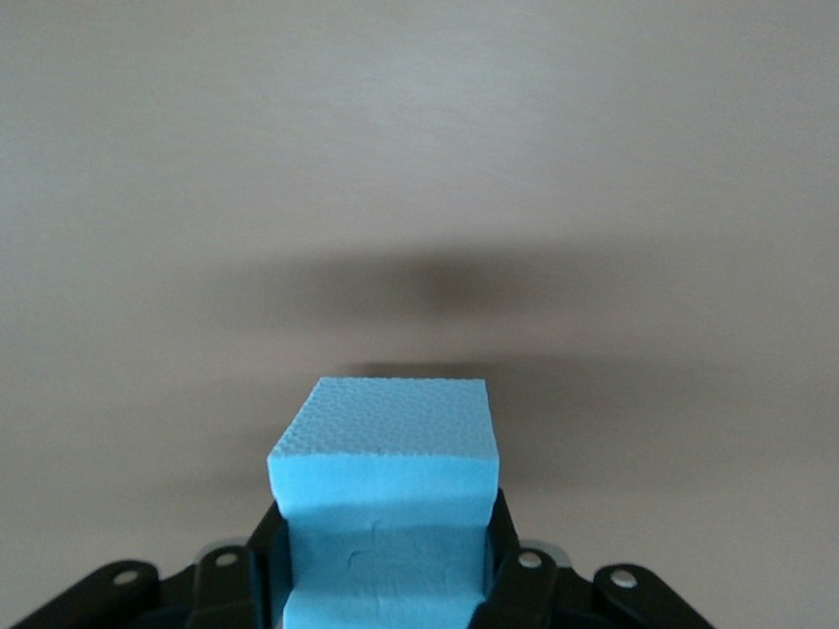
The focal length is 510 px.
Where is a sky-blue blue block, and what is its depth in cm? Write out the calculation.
Position in the image: (383, 468)
Edge pixels: (278, 503), (492, 503)
Size in the image = 492 - 278 = 214 px
True size ≈ 5.4 cm
Depth = focal length * true size / size in the image = 510 * 5.4 / 214 = 12.9 cm
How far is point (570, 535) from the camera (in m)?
0.233
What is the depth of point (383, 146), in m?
0.188
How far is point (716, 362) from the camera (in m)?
0.207
